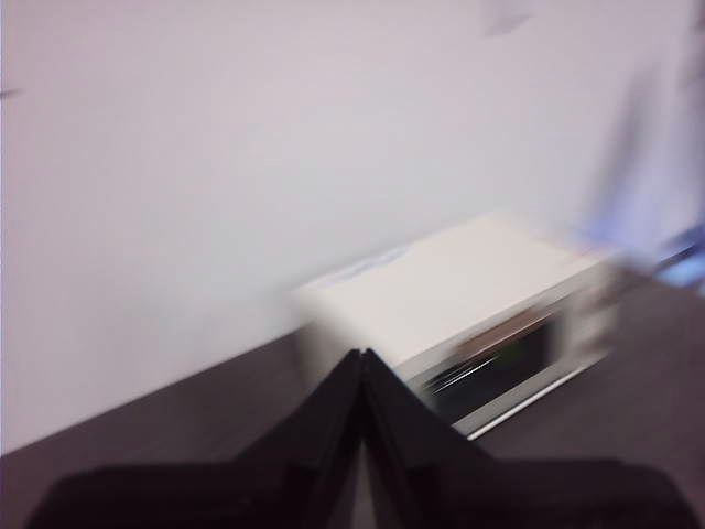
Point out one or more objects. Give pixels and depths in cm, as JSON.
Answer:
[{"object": "oven", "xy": [442, 299], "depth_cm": 58.1}]

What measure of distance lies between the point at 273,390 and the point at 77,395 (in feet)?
0.918

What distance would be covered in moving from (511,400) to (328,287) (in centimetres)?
27.8

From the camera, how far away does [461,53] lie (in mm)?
867

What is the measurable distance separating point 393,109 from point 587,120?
0.553m

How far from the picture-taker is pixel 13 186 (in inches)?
23.29

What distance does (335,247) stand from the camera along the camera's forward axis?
2.900 ft

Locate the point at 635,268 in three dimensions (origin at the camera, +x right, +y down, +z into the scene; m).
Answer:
(0.526, 0.006, 0.965)

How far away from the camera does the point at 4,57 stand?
541mm

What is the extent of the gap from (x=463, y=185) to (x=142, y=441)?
2.340 feet

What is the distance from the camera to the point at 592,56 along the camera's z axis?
1.064 m

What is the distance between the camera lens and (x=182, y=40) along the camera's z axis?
630 mm

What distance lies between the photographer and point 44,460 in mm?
696

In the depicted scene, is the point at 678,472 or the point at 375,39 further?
the point at 375,39

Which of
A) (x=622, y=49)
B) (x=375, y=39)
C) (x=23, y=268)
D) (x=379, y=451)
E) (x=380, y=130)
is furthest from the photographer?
(x=622, y=49)

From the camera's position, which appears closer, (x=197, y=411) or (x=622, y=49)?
(x=197, y=411)

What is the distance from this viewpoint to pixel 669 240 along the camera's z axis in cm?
157.1

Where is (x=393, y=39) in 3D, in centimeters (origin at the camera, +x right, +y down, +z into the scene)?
(5.2, -35.3, 78.5)
